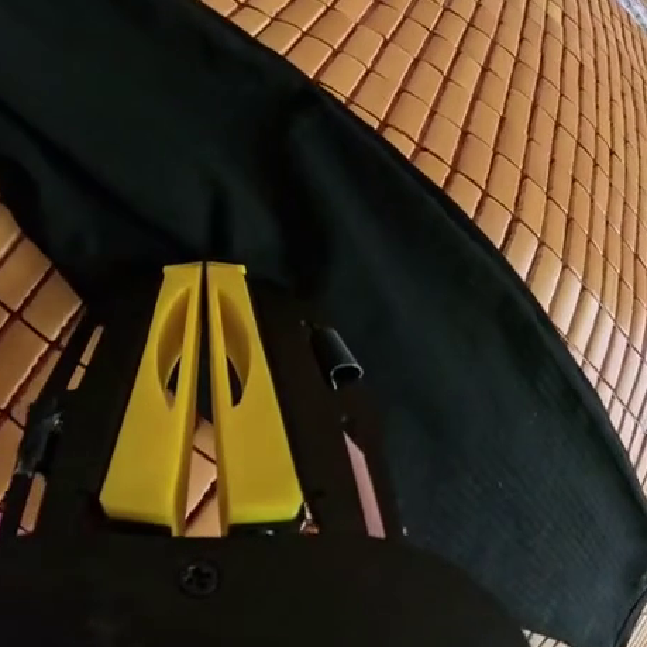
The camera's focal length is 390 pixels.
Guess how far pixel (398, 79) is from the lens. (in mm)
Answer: The camera is 242 millimetres from pixel (398, 79).
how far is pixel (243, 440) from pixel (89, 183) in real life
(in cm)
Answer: I'd say 15.2 centimetres.
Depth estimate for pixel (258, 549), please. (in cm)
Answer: 5.2 centimetres.
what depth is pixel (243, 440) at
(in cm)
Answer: I'd say 7.2 centimetres.
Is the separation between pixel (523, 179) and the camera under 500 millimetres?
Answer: yep
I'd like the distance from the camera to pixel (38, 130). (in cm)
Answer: 14.3 centimetres from the camera.
